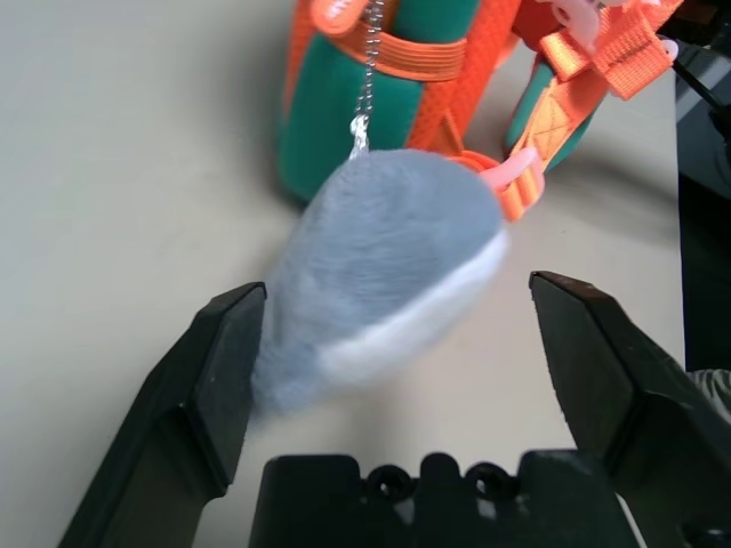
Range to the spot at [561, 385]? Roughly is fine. around 11 centimeters
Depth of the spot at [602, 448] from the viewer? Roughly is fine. around 8 centimeters
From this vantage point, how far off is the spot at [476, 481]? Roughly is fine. around 7 centimeters
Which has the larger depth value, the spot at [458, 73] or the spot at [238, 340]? the spot at [458, 73]
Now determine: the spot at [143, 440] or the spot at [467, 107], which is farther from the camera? the spot at [467, 107]
